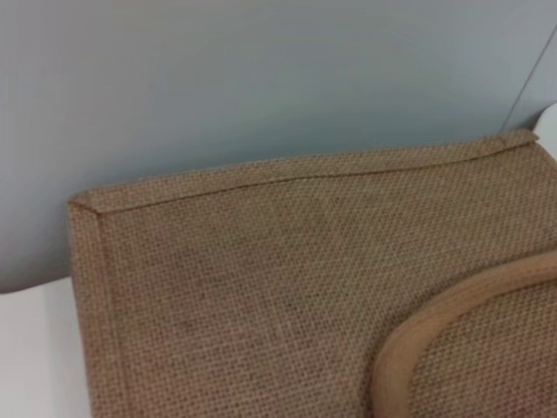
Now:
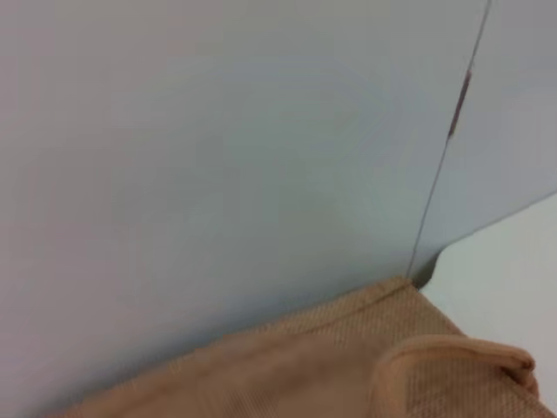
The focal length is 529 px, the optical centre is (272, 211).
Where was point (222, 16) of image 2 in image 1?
out of view
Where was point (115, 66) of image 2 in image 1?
out of view
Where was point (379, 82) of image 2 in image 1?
out of view
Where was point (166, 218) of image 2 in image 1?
out of view
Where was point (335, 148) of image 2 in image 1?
out of view
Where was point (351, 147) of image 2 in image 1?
out of view
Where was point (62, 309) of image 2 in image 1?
[89, 74]
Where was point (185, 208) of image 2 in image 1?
out of view
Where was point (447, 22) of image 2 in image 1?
out of view
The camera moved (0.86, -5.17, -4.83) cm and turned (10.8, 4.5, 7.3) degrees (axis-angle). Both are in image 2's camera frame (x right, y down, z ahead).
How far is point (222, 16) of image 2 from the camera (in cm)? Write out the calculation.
In image 1: out of view, so can't triangulate
Estimated depth ≈ 21.5 cm
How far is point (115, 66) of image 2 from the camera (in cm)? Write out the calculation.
In image 1: out of view, so can't triangulate
Estimated depth ≈ 20.5 cm
